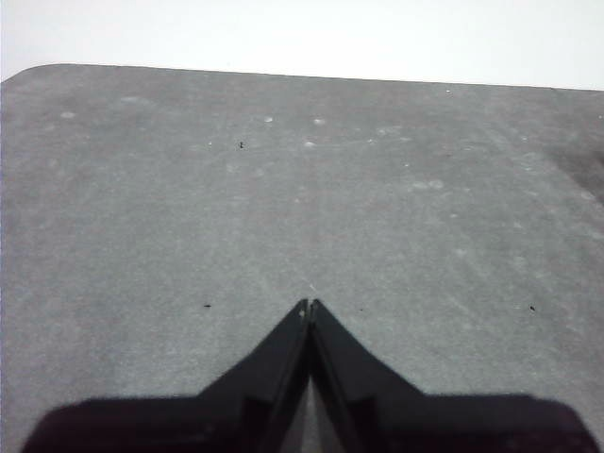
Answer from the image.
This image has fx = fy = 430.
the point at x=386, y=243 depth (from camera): 0.34 metres.
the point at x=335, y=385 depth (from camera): 0.08 metres.
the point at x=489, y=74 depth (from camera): 0.72 metres.
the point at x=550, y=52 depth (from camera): 0.70 metres.
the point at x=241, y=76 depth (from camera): 0.67 metres.
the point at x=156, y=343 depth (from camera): 0.25 metres.
